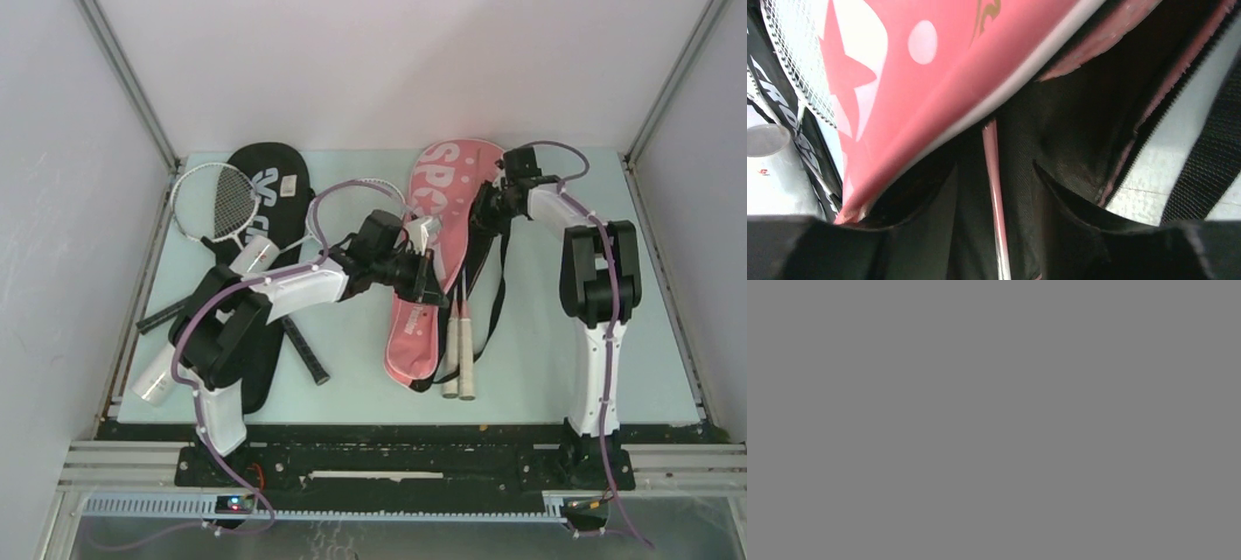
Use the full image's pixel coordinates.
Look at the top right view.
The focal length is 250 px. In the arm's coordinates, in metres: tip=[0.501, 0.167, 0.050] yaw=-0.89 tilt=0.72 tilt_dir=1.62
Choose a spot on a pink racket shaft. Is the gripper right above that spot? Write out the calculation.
Pink racket shaft: at (992, 158)
Going straight down, the gripper lands at: (1021, 146)
Error right in the picture ~ -0.024 m
Error up in the picture ~ -0.018 m
Picture right, in the arm's axes = (cos(yaw), sin(yaw)) = (cos(-0.89), sin(-0.89)) = (0.629, -0.777)
Picture up, in the arm's axes = (-sin(yaw), cos(yaw)) = (0.777, 0.629)
Move = error right * picture right + error up * picture up = -0.024 * (0.629, -0.777) + (-0.018) * (0.777, 0.629) = (-0.029, 0.007) m
Target = tip + move = (0.501, 0.167) + (-0.029, 0.007) = (0.472, 0.174) m
Length of the move = sqrt((-0.029)**2 + 0.007**2) = 0.030 m
Lined up (within 0.02 m)? 0.030 >= 0.02, so no
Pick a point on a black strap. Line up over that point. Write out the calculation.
Black strap: at (1204, 169)
Going straight down, the gripper lands at: (1021, 146)
Error right in the picture ~ 0.097 m
Error up in the picture ~ 0.018 m, after correcting for the viewing angle (in raw pixels, the point is below the landing spot)
Picture right, in the arm's axes = (cos(yaw), sin(yaw)) = (cos(-0.89), sin(-0.89)) = (0.629, -0.777)
Picture up, in the arm's axes = (-sin(yaw), cos(yaw)) = (0.777, 0.629)
Move = error right * picture right + error up * picture up = 0.097 * (0.629, -0.777) + 0.018 * (0.777, 0.629) = (0.075, -0.064) m
Target = tip + move = (0.501, 0.167) + (0.075, -0.064) = (0.576, 0.103) m
Length of the move = sqrt(0.075**2 + (-0.064)**2) = 0.099 m
Lined up before the move (within 0.02 m)? 0.099 >= 0.02, so no
